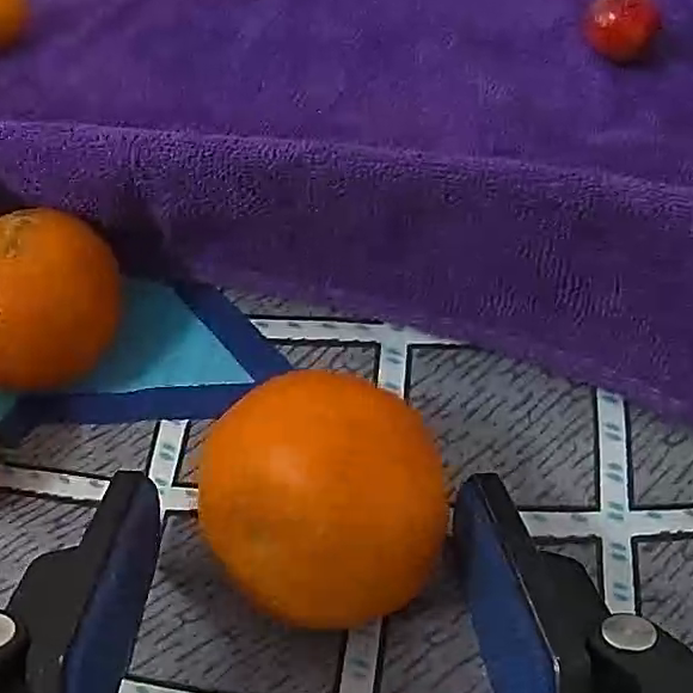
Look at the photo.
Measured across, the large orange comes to 1.5 inches.
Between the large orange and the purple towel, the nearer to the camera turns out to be the large orange.
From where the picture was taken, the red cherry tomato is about 7.1 inches away.
